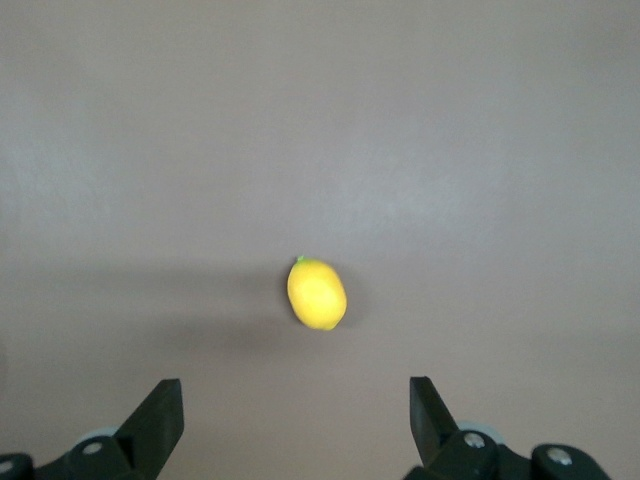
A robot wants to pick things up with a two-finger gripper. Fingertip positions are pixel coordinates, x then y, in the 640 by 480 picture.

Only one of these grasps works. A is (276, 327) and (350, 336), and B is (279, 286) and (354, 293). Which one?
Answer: B

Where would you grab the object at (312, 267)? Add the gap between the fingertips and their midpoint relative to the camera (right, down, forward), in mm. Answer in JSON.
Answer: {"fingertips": [[284, 305], [348, 279]], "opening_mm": 83, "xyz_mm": [-7, 61, 465]}

